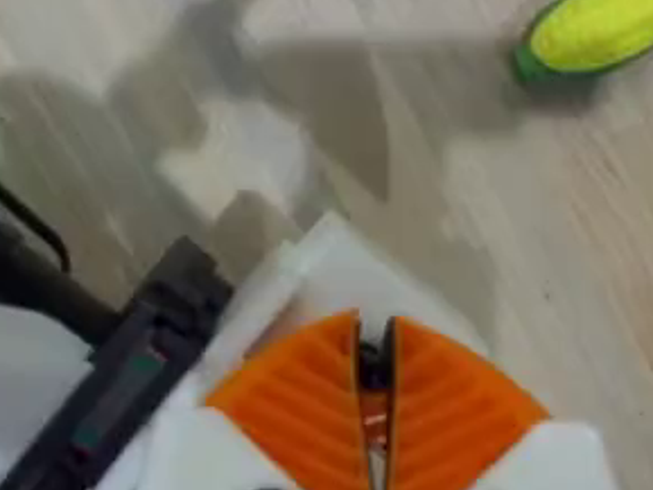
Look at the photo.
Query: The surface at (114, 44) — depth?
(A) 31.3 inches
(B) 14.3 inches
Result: B
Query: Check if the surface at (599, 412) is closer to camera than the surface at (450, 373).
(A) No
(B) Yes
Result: A
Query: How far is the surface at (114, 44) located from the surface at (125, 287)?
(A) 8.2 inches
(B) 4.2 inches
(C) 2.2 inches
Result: B
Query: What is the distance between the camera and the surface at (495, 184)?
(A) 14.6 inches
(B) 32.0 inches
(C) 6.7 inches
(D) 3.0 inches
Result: A
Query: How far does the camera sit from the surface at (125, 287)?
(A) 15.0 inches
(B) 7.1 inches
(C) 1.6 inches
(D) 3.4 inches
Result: A
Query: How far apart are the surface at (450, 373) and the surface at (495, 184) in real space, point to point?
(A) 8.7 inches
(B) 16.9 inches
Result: A
